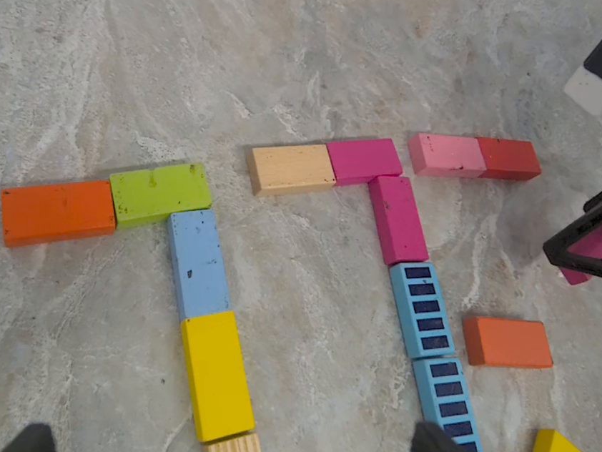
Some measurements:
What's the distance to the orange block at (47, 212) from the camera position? It's roughly 27.6 centimeters from the lens.
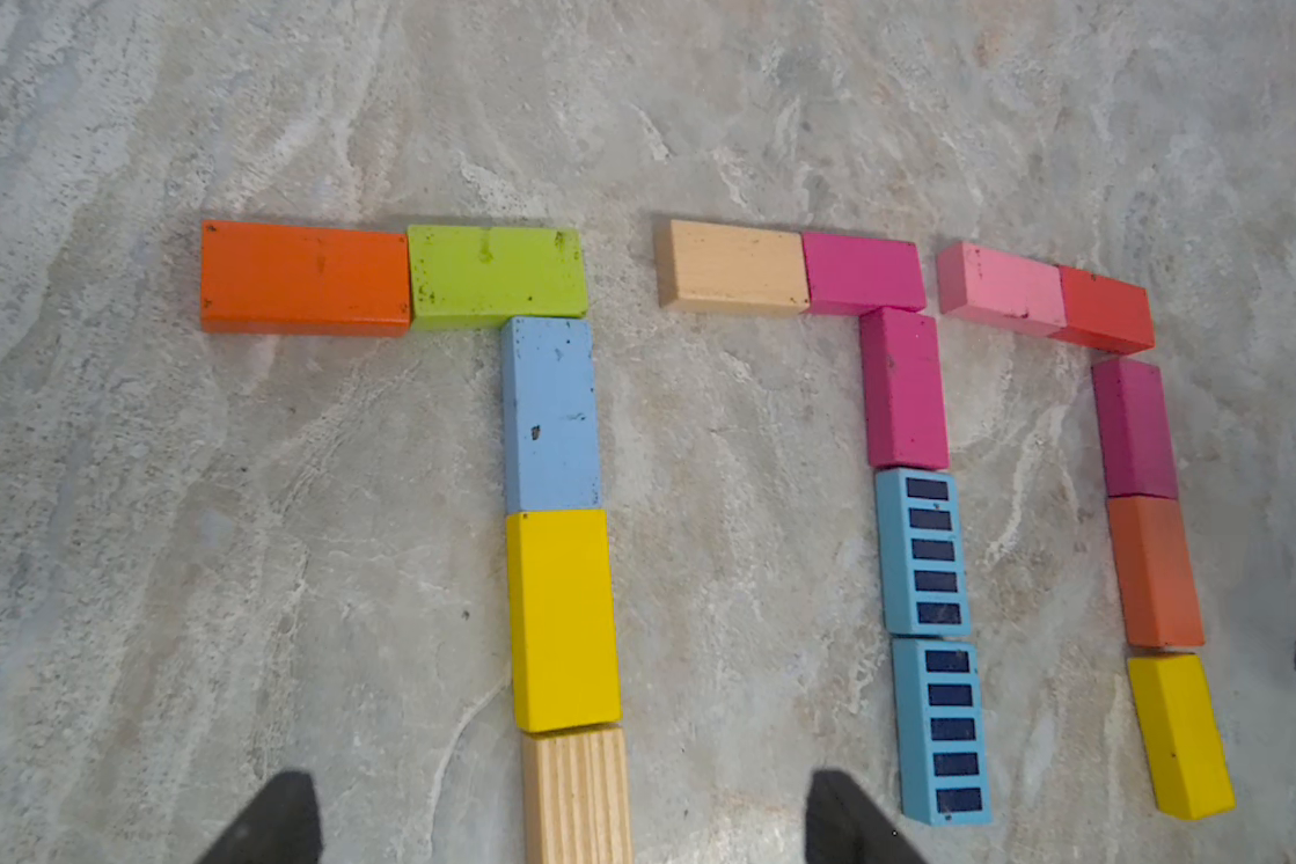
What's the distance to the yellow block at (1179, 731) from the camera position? It's roughly 32.7 centimeters from the lens.
